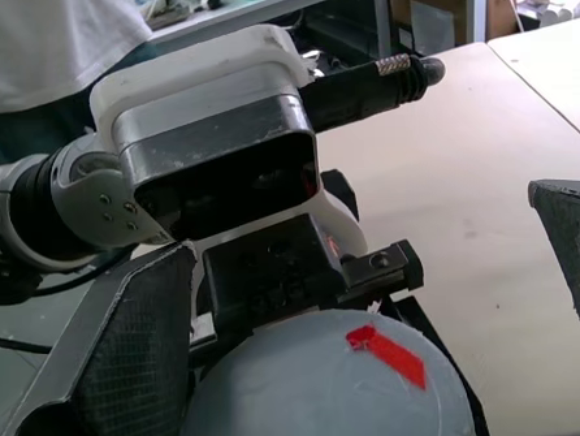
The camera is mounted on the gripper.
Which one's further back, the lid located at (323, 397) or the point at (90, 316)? The lid located at (323, 397).
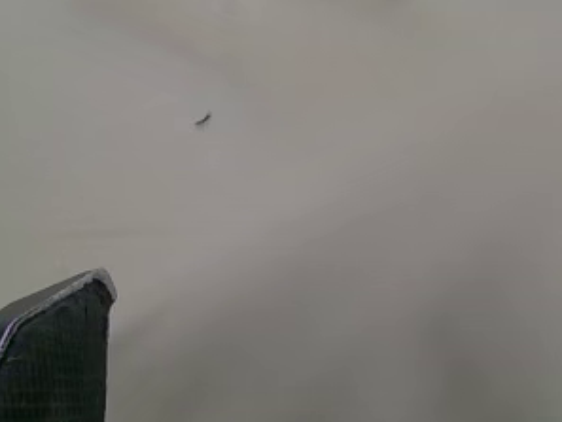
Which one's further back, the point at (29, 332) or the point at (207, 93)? The point at (207, 93).
